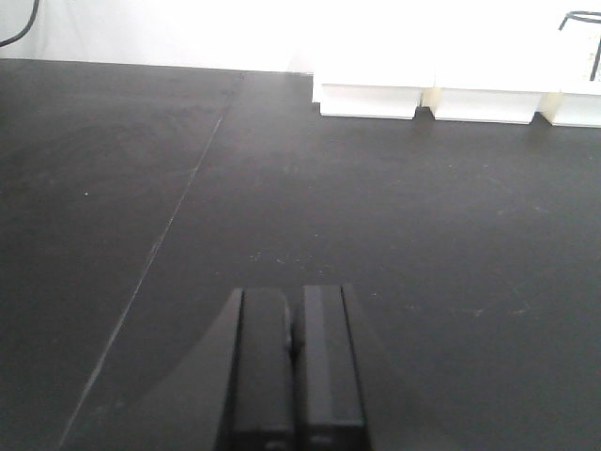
<question>quick q: pixel (220, 126) farther from cam than pixel (83, 368)? Answer yes or no.</question>
<answer>Yes.</answer>
<question>What's the distance to pixel (76, 104) from the camera position, in cm?</question>
<answer>65.0 centimeters.</answer>
<question>Does the camera see pixel (396, 413) from a shorter distance than pixel (344, 159)? Answer yes or no.</question>
<answer>Yes.</answer>
<question>Distance of pixel (351, 79) from the lens, in cm?</question>
<answer>59.5 centimeters.</answer>
